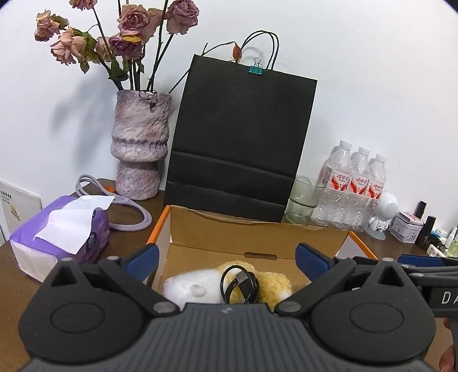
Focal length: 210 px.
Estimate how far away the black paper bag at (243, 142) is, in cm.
40.7
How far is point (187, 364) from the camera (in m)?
0.04
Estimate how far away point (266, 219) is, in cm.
44.7
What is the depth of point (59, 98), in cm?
47.3
